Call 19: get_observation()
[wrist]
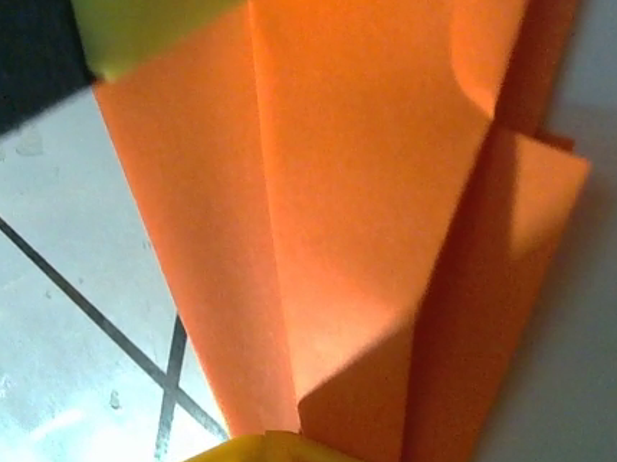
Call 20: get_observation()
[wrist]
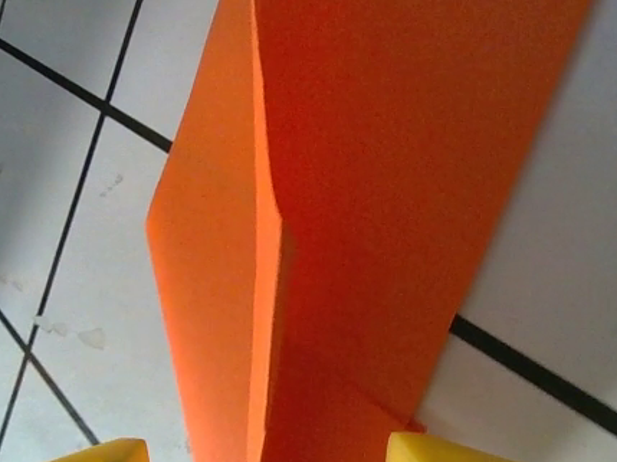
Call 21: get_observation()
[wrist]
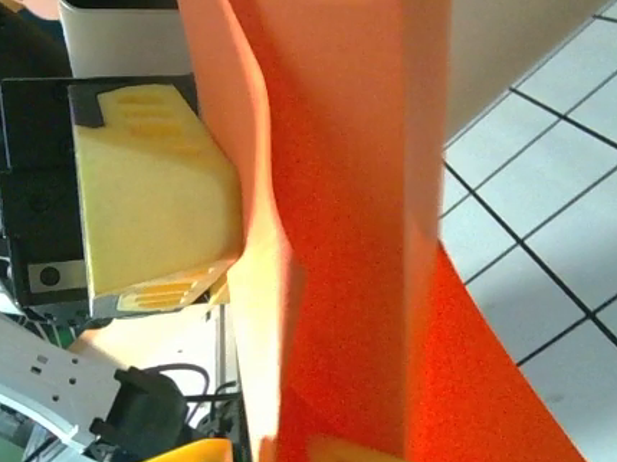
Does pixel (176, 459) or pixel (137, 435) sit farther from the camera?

Pixel (137, 435).

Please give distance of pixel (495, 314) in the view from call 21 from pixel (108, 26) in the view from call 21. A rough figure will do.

~0.37 metres.

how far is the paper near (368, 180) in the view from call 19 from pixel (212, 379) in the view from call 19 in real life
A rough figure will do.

~0.05 metres.

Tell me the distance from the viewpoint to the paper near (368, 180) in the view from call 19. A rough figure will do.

~0.07 metres.

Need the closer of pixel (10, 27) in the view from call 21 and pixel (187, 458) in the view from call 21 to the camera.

Pixel (187, 458) in the view from call 21.

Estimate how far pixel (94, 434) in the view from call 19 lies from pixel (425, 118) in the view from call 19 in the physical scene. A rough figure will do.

~0.12 metres.

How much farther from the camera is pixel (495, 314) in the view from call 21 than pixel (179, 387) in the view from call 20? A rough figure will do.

0.28 metres.

